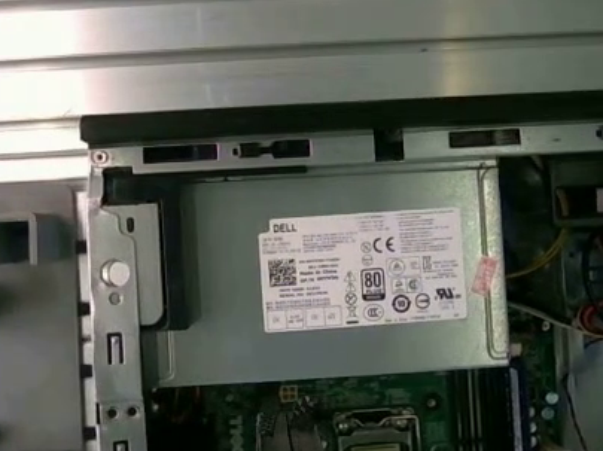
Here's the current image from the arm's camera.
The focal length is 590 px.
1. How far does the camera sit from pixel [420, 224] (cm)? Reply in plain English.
Somewhere near 22.8 centimetres.
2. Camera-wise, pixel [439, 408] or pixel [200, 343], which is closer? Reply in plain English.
It looks like pixel [200, 343] is nearer.
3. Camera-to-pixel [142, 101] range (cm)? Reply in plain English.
The camera is 37.1 centimetres from pixel [142, 101].
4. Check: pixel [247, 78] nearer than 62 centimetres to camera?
Yes
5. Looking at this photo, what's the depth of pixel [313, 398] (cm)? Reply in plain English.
About 36.5 centimetres from the camera.
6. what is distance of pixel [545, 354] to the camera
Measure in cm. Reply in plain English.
About 37.9 centimetres from the camera.
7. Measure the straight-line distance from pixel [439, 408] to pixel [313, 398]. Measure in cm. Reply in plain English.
Best guess: 7.8 centimetres.
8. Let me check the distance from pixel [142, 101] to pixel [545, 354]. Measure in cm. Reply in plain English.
Approximately 29.9 centimetres.
